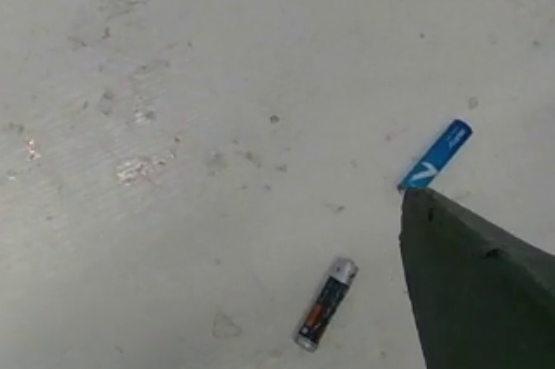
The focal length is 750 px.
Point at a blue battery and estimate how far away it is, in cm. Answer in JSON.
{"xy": [436, 160], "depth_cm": 33.8}
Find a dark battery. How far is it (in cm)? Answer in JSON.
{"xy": [344, 269], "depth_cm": 33.1}
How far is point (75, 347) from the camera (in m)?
0.323
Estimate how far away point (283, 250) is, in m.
0.335
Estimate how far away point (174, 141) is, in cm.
33.9
